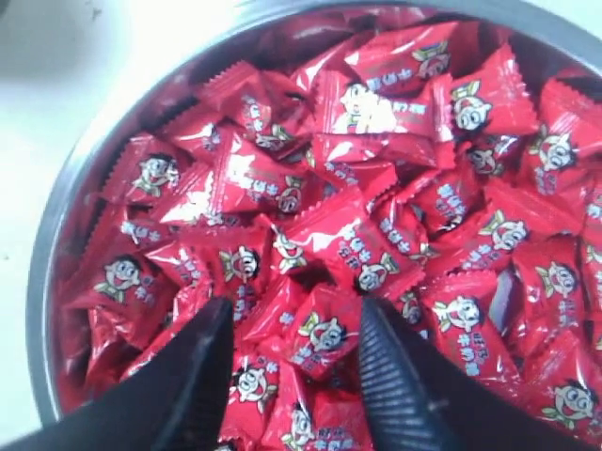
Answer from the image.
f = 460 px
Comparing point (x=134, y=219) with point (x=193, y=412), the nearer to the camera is point (x=193, y=412).
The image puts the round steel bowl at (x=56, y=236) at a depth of 15.9 cm.
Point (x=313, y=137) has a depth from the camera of 15.6 cm.
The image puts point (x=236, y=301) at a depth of 16.0 cm.
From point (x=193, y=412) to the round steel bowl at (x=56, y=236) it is 10.8 cm.
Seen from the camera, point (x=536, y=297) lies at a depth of 15.7 cm.
